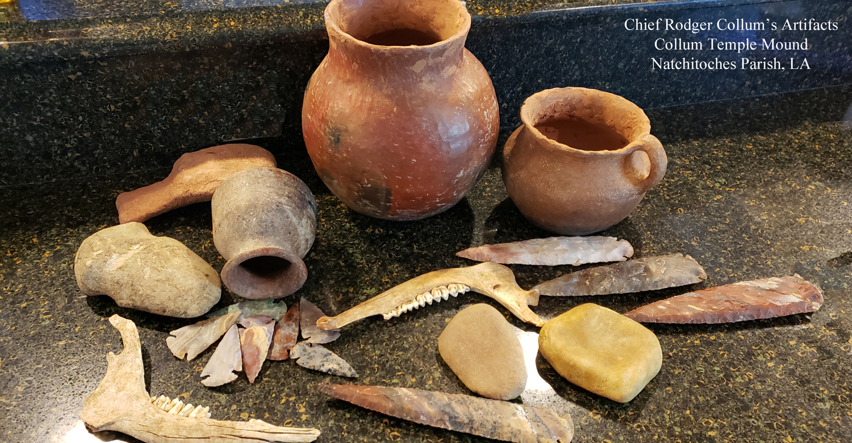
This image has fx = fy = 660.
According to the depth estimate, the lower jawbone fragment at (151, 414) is 51.0cm from the camera.
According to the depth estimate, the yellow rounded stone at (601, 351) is 54.7cm from the camera.
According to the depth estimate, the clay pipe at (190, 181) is 68.3cm from the camera.
